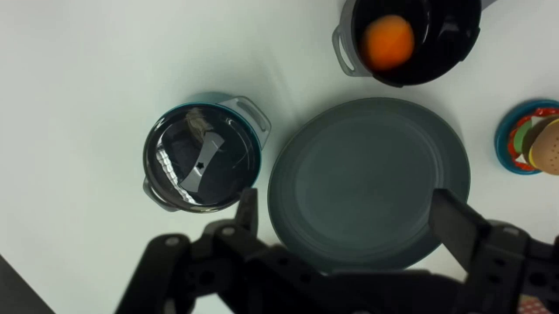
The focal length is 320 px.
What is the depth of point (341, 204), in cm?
43.6
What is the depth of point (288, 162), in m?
0.400
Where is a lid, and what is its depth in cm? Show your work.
Position in the image: (227, 168)
Edge pixels: (143, 155), (260, 155)
Span in the image = 260 − 143 = 117 px
Actual span ≈ 11.4 cm
Depth = focal length × actual span / span in the image = 320 × 11.4 / 117 = 31.2 cm
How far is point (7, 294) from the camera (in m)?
0.599
